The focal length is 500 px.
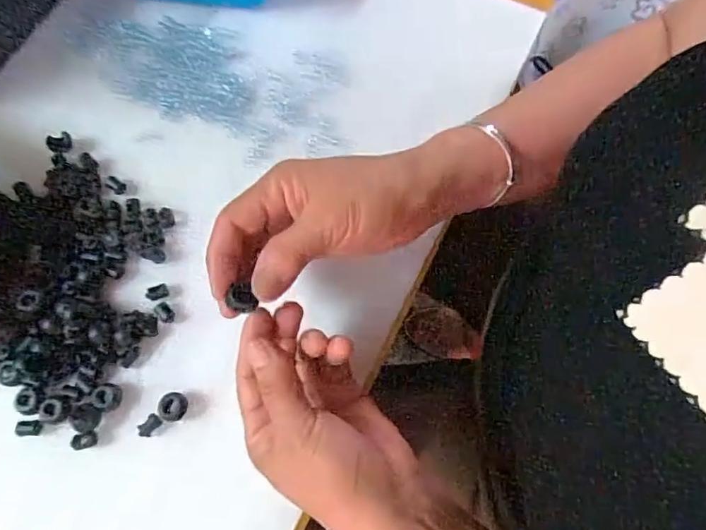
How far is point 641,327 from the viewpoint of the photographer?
0.184 meters

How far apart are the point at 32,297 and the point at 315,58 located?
0.272 m

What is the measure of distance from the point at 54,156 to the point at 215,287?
208 millimetres

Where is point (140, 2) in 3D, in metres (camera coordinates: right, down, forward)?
(-0.176, -0.217, 0.415)

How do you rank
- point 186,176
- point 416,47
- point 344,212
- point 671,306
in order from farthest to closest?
point 416,47
point 186,176
point 344,212
point 671,306

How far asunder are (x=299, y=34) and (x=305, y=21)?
0.043ft

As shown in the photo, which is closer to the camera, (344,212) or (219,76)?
(344,212)

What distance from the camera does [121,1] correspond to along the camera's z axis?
16.48 inches

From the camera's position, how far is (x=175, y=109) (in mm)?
389

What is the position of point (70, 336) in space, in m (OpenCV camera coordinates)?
(-0.185, 0.047, 0.330)

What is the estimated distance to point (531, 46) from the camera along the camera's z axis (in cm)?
40.0

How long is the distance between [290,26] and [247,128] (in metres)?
0.098

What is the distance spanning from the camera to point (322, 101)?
39.6 centimetres

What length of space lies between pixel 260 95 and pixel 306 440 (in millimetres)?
267

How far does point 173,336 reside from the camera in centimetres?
33.9

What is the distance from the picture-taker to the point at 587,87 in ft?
1.029

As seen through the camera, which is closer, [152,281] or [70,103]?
[152,281]

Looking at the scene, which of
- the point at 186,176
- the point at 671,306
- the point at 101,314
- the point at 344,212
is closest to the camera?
the point at 671,306

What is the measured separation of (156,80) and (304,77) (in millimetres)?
117

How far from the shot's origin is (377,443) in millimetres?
267

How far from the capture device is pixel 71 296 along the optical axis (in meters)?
0.337

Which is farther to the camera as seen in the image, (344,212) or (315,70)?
(315,70)

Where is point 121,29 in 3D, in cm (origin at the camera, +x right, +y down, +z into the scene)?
(-19.0, -19.2, 41.0)
